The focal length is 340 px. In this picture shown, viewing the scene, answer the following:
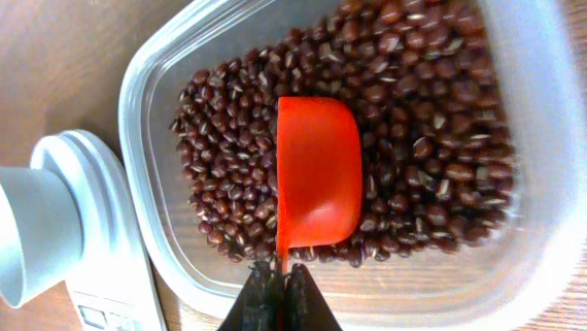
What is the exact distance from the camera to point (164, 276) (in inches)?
5.97

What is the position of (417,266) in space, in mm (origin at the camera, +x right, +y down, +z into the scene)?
(59, 48, 160)

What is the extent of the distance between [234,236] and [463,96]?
0.361 ft

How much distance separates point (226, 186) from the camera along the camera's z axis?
0.153 meters

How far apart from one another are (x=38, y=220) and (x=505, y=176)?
297mm

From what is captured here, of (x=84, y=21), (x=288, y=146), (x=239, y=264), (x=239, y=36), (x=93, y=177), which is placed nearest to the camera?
(x=288, y=146)

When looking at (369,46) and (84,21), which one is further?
(84,21)

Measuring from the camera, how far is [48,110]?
1.256ft

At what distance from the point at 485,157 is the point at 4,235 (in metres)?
0.397

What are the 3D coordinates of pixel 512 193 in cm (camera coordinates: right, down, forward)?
(6.4, 0.8, 9.9)

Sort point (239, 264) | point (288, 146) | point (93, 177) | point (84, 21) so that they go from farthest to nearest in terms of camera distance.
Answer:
point (84, 21) → point (93, 177) → point (239, 264) → point (288, 146)

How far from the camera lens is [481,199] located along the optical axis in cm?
10.4

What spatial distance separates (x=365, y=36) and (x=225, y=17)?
49 millimetres

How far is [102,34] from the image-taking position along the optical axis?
29.2 centimetres

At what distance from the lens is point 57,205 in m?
0.262

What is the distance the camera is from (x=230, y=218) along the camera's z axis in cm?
15.5

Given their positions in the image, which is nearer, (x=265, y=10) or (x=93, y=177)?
(x=265, y=10)

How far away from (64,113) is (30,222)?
165mm

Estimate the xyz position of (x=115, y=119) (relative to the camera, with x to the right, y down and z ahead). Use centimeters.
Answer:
(-16.2, -4.2, 29.9)

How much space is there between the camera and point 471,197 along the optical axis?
0.344 feet

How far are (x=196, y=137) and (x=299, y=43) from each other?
6.7 cm

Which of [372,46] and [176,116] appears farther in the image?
[176,116]

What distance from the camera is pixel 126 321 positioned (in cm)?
30.5
